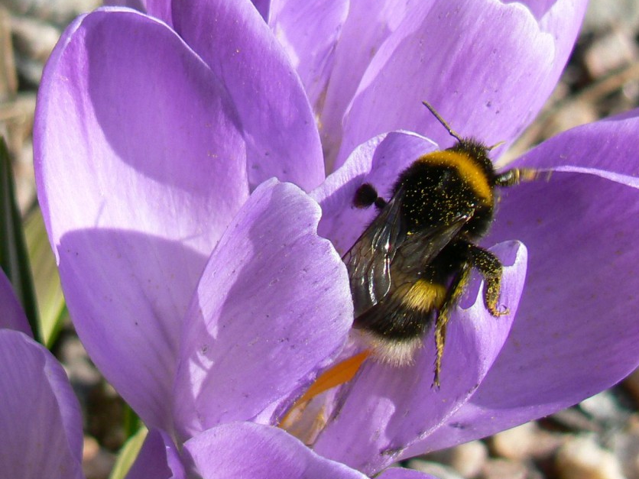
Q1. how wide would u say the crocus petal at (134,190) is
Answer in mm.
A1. 16 mm.

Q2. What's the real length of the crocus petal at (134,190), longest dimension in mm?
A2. 33 mm.

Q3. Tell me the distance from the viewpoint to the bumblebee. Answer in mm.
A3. 130 mm.

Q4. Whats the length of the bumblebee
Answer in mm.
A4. 20 mm.

